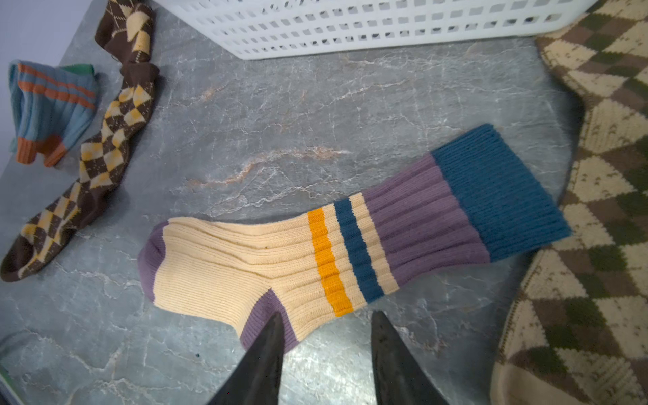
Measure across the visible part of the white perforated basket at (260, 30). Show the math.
Actual span: about 27.1 cm
Edge pixels: (197, 29), (556, 29)
Apparent span = 556 - 197 = 359 px
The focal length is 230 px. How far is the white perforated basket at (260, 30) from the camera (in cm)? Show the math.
Distance = focal length * actual span / apparent span = 230 * 27.1 / 359 = 17.4 cm
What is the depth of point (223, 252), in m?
0.197
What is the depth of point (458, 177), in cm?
14.8
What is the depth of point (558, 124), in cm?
14.0
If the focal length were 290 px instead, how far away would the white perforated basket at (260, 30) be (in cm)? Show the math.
Distance = focal length * actual span / apparent span = 290 * 27.1 / 359 = 21.9 cm
